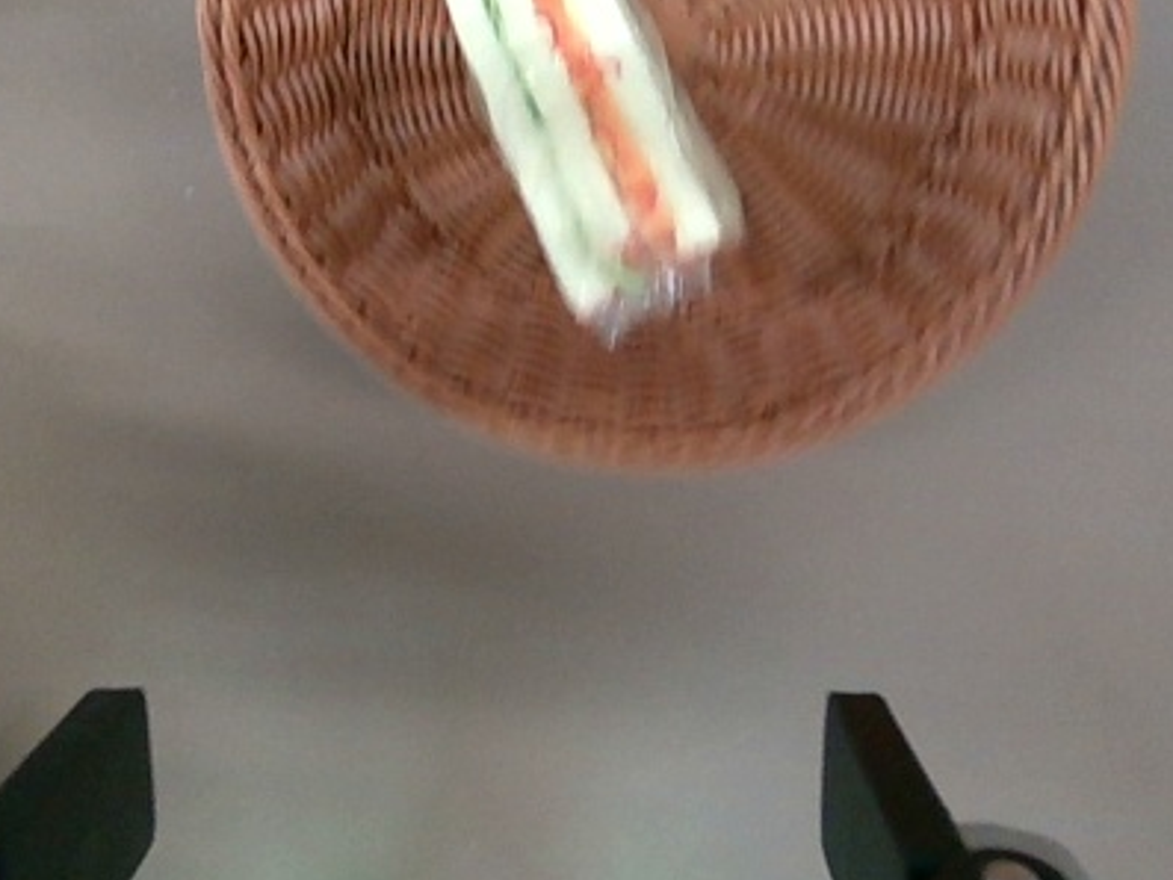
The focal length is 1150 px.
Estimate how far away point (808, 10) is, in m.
0.389
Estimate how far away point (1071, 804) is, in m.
0.540
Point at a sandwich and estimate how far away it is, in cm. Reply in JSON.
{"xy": [580, 98], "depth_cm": 32.8}
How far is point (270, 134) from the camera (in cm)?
39.1
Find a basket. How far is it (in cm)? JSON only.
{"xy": [932, 252], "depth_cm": 40.5}
